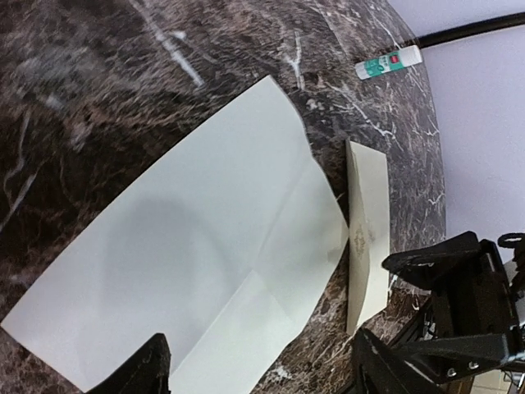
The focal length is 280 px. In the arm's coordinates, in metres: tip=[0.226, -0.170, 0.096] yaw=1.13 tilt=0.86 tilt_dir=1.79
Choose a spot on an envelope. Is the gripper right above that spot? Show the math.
Envelope: at (214, 254)
Spot straight below the gripper: (163, 295)
Offset right in the picture ≈ 0.038 m
Offset up in the picture ≈ 0.022 m
Picture right, in the arm's axes = (cos(yaw), sin(yaw)) = (cos(1.13), sin(1.13)) = (0.427, 0.904)
Picture up, in the arm's axes = (-sin(yaw), cos(yaw)) = (-0.904, 0.427)
Move = offset right · picture right + offset up · picture up = 0.038 · (0.427, 0.904) + 0.022 · (-0.904, 0.427) = (-0.004, 0.044) m
Goal = tip + move = (0.226, -0.170) + (-0.004, 0.044) = (0.222, -0.126) m
Distance to move = √((-0.004)² + 0.044²) = 0.044 m
Lined up (within 0.02 m)? 0.044 ≥ 0.02, so no
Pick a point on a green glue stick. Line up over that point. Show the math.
Green glue stick: at (399, 59)
Spot straight below the gripper: (163, 295)
Offset right in the picture ≈ 0.253 m
Offset up in the picture ≈ 0.233 m
Picture right, in the arm's axes = (cos(yaw), sin(yaw)) = (cos(1.13), sin(1.13)) = (0.427, 0.904)
Picture up, in the arm's axes = (-sin(yaw), cos(yaw)) = (-0.904, 0.427)
Move = offset right · picture right + offset up · picture up = 0.253 · (0.427, 0.904) + 0.233 · (-0.904, 0.427) = (-0.103, 0.328) m
Goal = tip + move = (0.226, -0.170) + (-0.103, 0.328) = (0.123, 0.158) m
Distance to move = √((-0.103)² + 0.328²) = 0.344 m
Lined up before the move (within 0.02 m)? 0.344 ≥ 0.02, so no
